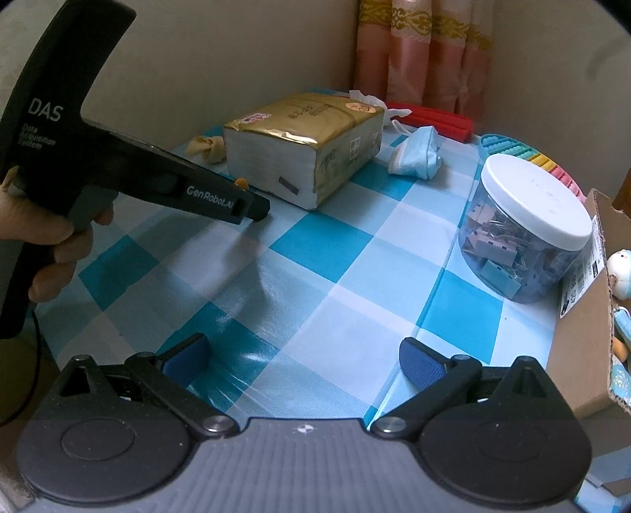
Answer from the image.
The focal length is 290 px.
Question: Taking 240 mm as the threshold, is point x=392, y=124 beyond it from the camera?
Answer: Yes.

Question: Of point x=344, y=219 and point x=523, y=379, which sits deeper in the scene? Tell me briefly.
Answer: The farther one is point x=344, y=219.

Question: Which of the two, point x=470, y=176 or point x=545, y=222, is further from the camera? Tell me briefly.
Answer: It would be point x=470, y=176.

Question: From this vantage point, how far off is point x=426, y=143 in mm? Tell me briefly.
Answer: 263 mm or so.

Question: So how far away from us is point x=372, y=135 in this picture in mm? Tell me briefly.
Answer: 262 mm from the camera.

